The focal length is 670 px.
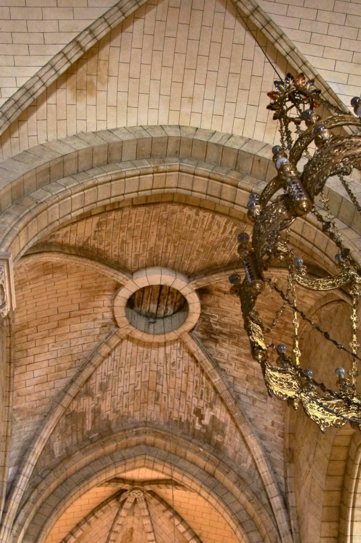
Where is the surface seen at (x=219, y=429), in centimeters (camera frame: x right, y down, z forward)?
(69, 283, 1181)

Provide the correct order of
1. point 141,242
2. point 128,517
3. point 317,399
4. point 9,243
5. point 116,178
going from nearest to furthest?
point 317,399 < point 9,243 < point 116,178 < point 141,242 < point 128,517

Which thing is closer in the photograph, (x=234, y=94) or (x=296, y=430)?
(x=234, y=94)

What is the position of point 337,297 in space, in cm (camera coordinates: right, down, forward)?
(221, 37, 946)

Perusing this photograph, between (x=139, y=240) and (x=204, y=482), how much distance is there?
4.59 meters

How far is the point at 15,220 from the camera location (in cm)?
772

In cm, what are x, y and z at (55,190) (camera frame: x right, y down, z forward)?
(-155, -100, 830)

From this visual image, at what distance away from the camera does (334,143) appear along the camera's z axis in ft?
14.9

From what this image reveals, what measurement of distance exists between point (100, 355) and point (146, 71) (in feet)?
15.7

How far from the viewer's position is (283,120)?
5.87 m

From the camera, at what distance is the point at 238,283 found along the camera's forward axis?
540 centimetres

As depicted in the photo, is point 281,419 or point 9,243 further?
point 281,419

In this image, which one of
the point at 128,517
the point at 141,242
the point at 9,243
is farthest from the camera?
the point at 128,517

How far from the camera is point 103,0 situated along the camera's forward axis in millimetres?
8544

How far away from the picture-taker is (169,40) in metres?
8.95

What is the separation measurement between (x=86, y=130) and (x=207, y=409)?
5.50m

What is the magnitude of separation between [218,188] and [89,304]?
3.23 metres

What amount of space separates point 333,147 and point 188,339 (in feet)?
23.9

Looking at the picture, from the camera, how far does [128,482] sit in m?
14.0

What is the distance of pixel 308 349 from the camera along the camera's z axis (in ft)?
35.1

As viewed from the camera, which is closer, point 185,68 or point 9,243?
point 9,243

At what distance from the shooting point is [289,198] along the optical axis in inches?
185

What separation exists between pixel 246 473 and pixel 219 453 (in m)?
0.61
